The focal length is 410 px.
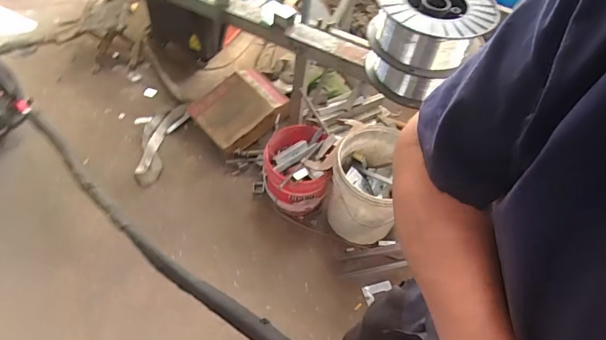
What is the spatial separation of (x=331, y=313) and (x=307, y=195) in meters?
0.43

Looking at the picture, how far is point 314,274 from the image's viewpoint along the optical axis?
61.32 inches

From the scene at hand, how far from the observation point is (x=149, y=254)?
85.5 cm

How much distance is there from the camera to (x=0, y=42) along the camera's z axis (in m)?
2.16

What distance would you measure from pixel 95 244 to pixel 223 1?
42.33 inches

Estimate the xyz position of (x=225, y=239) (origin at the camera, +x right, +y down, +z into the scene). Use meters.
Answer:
(-0.298, 0.265, 1.583)

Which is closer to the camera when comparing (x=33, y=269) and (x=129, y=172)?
(x=33, y=269)

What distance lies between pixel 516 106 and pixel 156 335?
144.1 centimetres

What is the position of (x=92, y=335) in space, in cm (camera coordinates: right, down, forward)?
(-70.6, 55.5, 138.7)

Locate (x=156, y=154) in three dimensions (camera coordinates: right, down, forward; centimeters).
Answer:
(-62.4, -6.5, 176.4)

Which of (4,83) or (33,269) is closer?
(33,269)

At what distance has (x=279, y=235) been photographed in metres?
1.62

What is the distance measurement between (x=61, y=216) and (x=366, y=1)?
1.81 meters

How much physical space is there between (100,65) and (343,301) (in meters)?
1.68

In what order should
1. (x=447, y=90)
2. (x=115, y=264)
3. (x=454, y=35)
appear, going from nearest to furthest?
(x=447, y=90) → (x=454, y=35) → (x=115, y=264)

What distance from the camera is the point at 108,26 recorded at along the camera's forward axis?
1988 millimetres

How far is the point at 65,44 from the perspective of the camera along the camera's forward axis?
6.612ft

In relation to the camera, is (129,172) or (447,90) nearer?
(447,90)

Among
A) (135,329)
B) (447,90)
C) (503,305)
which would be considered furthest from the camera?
(135,329)

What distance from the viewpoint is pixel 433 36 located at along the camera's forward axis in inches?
33.30

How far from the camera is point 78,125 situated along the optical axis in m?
1.78

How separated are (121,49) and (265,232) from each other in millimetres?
1297

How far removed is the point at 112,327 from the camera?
1.42 meters
